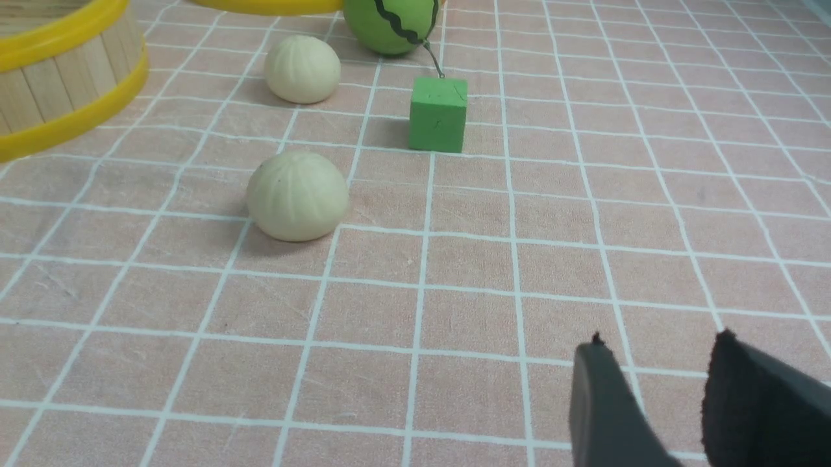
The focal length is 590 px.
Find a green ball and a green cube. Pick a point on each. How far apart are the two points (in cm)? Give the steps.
Green ball: at (391, 24), depth: about 45.1 cm
Green cube: at (439, 93), depth: about 38.5 cm
Difference in the image plane: about 7.8 cm
Depth difference = 45.1 - 38.5 = 6.6 cm
Total distance = sqrt(difference in the image plane^2 + depth difference^2) = sqrt(7.8^2 + 6.6^2) = 10.2 cm
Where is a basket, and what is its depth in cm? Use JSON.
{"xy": [73, 54], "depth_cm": 36.4}
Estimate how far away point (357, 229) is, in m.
0.33
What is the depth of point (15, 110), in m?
0.35
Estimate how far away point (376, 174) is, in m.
0.37
